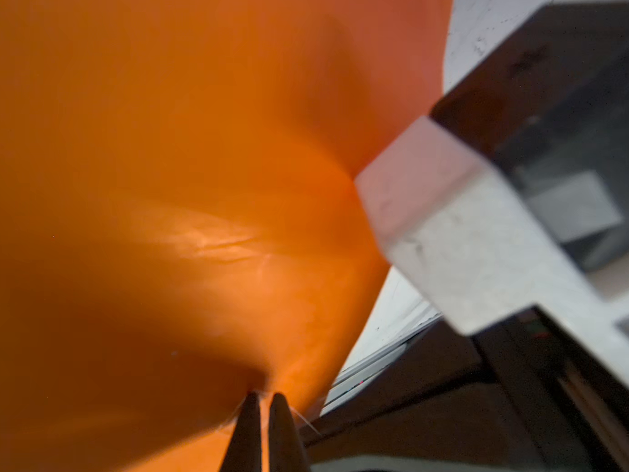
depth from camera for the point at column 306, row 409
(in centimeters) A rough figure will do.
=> 12 centimeters
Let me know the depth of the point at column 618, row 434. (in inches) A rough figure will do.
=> 3 inches
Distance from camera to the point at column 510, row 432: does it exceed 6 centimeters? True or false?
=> true
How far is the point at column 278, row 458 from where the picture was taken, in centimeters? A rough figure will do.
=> 7 centimeters
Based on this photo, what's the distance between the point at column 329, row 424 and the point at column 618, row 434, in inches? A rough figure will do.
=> 3 inches
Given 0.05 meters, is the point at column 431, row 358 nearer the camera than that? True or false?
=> false
